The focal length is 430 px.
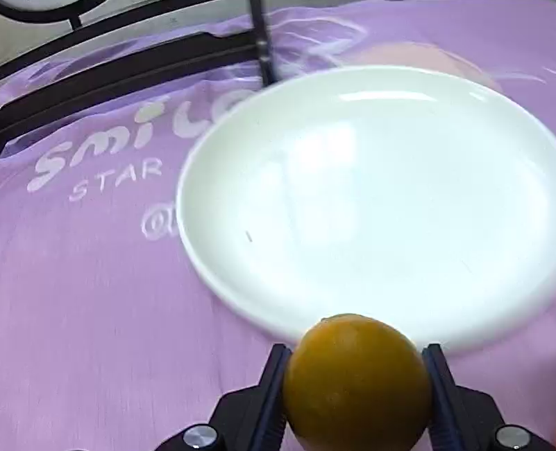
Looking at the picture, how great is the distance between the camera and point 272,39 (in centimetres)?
45.8

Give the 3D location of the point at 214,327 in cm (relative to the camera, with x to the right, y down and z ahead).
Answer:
(-3.6, 5.6, 23.4)

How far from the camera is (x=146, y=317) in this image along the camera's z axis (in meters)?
0.25

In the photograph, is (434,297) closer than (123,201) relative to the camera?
Yes

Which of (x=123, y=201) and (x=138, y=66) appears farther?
(x=138, y=66)

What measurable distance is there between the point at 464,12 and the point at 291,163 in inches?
12.86

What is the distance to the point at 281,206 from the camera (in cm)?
28.4

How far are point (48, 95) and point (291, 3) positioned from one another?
2.420 feet

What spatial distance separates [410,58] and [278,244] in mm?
238

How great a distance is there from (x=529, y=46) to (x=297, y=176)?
0.30m

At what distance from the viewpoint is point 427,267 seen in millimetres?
231

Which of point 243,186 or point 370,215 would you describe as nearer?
point 370,215

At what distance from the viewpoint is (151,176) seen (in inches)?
12.94

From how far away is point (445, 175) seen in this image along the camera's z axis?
0.28m

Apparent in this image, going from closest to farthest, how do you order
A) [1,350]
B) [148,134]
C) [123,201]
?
[1,350] < [123,201] < [148,134]

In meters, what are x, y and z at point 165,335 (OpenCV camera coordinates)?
(-0.066, 0.062, 0.236)

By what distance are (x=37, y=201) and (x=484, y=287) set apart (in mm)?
361

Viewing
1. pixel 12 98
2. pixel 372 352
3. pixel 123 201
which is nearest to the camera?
pixel 372 352

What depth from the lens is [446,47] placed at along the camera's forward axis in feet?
1.26

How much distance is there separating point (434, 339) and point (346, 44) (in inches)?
13.55

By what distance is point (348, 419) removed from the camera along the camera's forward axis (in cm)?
8.9

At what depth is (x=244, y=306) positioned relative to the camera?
0.20 meters

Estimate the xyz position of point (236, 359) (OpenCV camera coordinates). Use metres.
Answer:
(-0.024, 0.070, 0.219)
